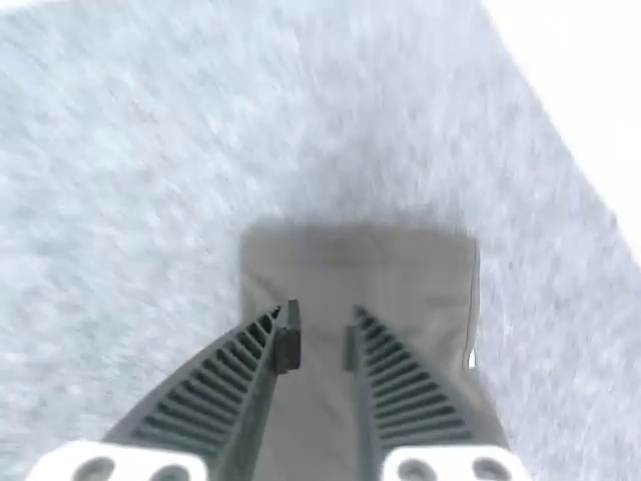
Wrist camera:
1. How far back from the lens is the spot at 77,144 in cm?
29.5
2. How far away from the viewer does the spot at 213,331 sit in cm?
28.0
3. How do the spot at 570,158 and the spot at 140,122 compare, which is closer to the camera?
spot at 140,122
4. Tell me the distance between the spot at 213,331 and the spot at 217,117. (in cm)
14.7
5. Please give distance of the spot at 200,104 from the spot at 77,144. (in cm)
8.4
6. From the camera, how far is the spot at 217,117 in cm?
31.6
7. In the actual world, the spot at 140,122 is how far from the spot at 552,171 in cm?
30.5
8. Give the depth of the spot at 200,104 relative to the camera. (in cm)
31.6
